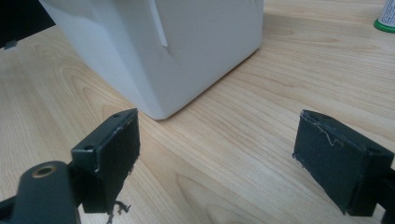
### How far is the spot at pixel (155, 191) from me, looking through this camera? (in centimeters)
The spot at pixel (155, 191) sits about 13.9 centimeters away.

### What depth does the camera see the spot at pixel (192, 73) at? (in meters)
Roughly 0.175 meters from the viewpoint.

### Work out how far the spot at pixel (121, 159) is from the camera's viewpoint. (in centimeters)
Looks like 8.0 centimeters.

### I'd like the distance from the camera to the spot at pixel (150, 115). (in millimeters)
Looks like 177 millimeters.

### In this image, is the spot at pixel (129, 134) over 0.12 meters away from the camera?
No

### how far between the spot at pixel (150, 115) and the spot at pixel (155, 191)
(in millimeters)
I'd say 65 millimeters.

